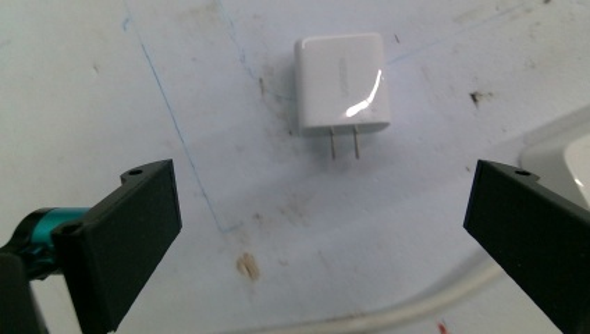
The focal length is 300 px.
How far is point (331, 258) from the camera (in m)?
0.172
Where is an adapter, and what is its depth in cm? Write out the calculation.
Position in the image: (341, 84)
Endpoints: (296, 99), (387, 94)
Size in the image = sqrt((387 - 296)^2 + (99 - 94)^2) = 91 px
True size ≈ 4.6 cm
Distance = focal length * true size / size in the image = 300 * 4.6 / 91 = 15.2 cm
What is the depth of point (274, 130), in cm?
18.0
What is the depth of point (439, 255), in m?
0.170
